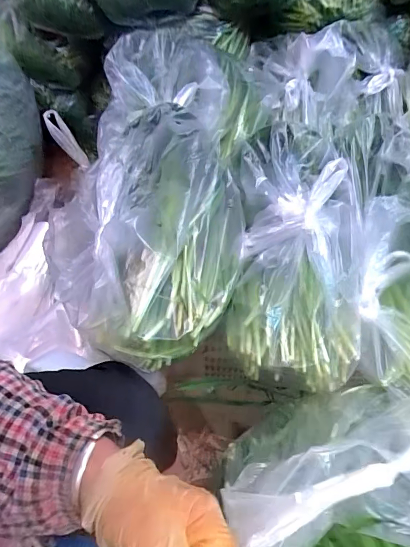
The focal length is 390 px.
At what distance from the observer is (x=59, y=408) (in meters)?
0.306

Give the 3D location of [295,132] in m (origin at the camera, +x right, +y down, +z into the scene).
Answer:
(0.125, -0.194, 0.540)

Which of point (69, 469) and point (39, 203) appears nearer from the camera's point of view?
point (69, 469)

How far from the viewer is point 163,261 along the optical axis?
0.396 meters

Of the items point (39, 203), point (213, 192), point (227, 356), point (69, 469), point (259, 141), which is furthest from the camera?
point (39, 203)

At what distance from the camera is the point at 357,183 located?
49.6 centimetres

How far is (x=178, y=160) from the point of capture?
50.0cm

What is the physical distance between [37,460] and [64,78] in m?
1.078

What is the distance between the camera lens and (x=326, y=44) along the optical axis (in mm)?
605

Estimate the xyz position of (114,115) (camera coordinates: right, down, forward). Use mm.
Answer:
(-158, -277, 687)

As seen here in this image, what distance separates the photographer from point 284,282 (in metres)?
0.409

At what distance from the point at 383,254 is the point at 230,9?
77.1 centimetres

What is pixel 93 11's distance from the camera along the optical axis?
92.2 centimetres

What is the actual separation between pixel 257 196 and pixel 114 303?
0.209 metres

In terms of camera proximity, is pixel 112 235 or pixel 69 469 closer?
pixel 69 469

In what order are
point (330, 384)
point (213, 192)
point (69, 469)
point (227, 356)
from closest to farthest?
1. point (69, 469)
2. point (330, 384)
3. point (213, 192)
4. point (227, 356)

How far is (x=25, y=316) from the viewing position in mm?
858

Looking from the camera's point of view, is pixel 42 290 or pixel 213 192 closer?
pixel 213 192

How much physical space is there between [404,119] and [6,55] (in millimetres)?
927

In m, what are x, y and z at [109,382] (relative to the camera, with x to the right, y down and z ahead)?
(-0.099, 0.113, 0.408)

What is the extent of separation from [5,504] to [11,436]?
0.147 feet

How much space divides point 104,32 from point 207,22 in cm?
26.7

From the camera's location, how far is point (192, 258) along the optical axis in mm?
451
